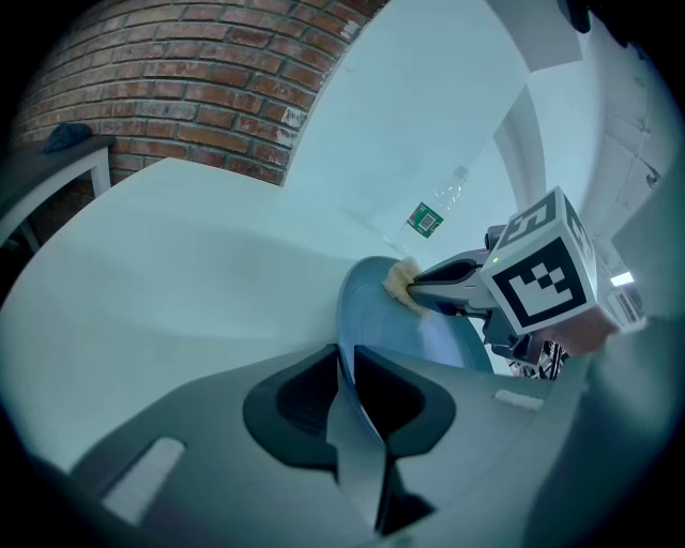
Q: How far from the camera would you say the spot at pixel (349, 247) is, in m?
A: 0.267m.
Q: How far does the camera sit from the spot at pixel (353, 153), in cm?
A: 29.0cm.
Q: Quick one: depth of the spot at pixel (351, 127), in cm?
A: 25.2cm.
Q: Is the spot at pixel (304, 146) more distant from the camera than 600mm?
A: No.
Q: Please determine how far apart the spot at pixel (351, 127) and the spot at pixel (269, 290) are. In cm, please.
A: 32.5cm.
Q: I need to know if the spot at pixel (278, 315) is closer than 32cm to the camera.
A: Yes.
